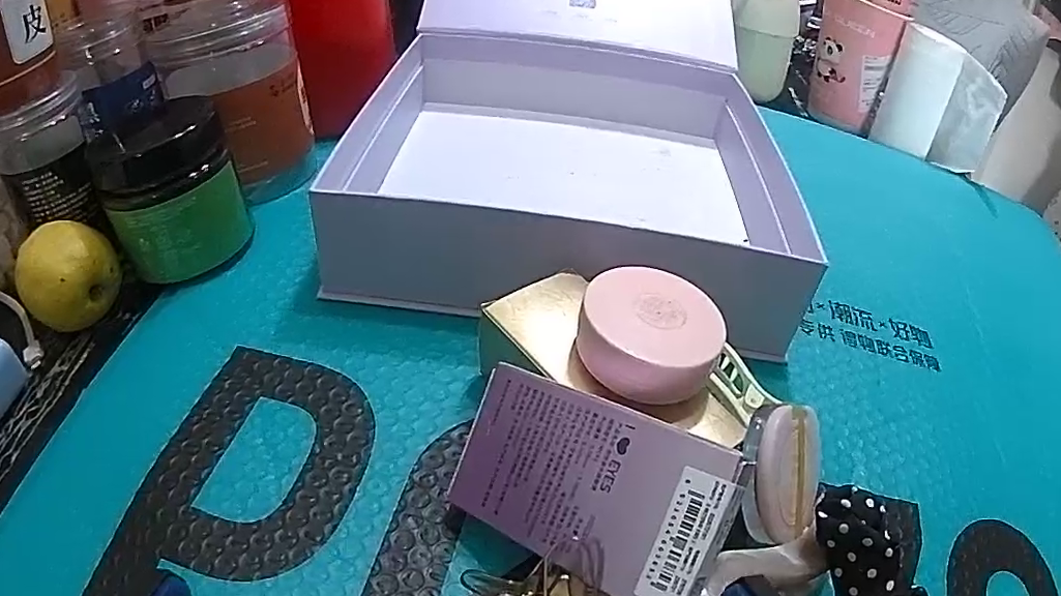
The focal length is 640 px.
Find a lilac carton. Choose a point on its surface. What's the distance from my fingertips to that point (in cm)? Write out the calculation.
Where the fingertips would meet: at (445, 557), depth ≈ 13.1 cm
Lilac carton: at (581, 478), depth ≈ 18.1 cm
Forward = object depth − fingertip depth = 18.1 − 13.1 = 5.0 cm
Right of the fingertips ≈ 3.9 cm
Down from the fingertips ≈ -0.9 cm
Distance = √(forward² + right² + down²) = √(5.0² + 3.9² + (-0.9)²) = 6.4 cm
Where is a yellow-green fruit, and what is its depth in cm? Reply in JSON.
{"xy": [68, 272], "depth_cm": 25.8}
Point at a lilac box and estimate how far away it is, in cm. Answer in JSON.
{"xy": [568, 114], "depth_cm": 41.6}
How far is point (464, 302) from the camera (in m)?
0.280
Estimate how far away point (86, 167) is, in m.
0.280
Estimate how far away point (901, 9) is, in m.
0.356
